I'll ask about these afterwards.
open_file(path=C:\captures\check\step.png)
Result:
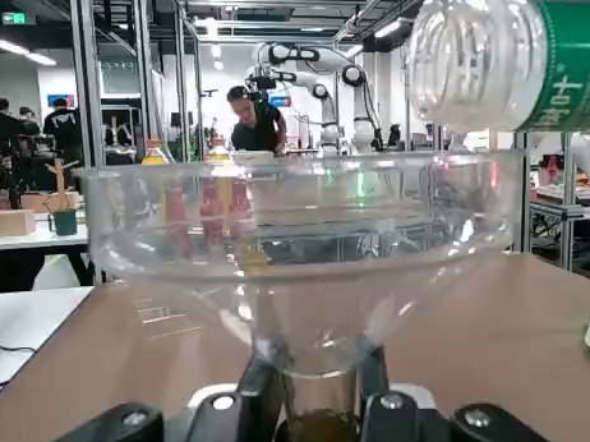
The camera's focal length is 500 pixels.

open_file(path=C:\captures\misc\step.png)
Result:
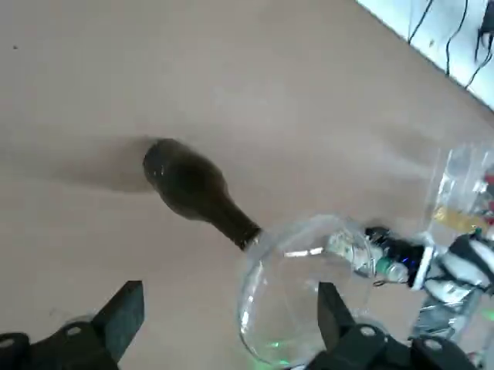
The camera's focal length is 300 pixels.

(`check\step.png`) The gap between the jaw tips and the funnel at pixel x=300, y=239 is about 6.9 cm.
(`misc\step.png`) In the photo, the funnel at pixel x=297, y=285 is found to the right of the gripper.
